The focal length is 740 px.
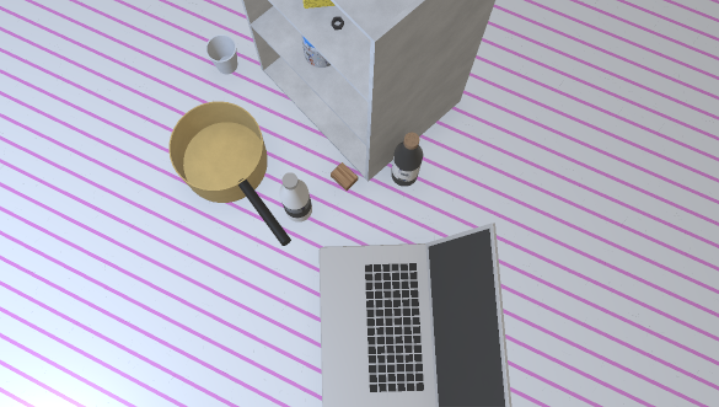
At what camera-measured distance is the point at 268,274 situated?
1.606 m

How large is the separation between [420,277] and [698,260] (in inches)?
23.50

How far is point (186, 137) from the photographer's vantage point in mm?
1643

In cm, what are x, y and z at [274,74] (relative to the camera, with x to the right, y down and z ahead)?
(-19.8, -30.1, 171.3)

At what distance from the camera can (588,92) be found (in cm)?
171.4

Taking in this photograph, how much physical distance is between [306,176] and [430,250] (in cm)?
32.2

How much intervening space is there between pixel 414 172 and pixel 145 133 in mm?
627

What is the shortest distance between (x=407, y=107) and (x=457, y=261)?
337 mm

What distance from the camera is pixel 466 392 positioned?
145.4cm

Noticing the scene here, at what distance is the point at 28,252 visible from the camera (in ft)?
5.302

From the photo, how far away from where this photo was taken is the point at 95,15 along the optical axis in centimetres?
176.0

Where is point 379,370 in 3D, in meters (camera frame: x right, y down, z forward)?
(0.040, 0.345, 1.545)

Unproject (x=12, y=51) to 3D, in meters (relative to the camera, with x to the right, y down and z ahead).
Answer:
(-0.829, -0.364, 1.736)

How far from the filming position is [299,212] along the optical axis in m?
1.549

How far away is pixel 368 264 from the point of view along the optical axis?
5.248ft

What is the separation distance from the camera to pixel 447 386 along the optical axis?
1.503 m
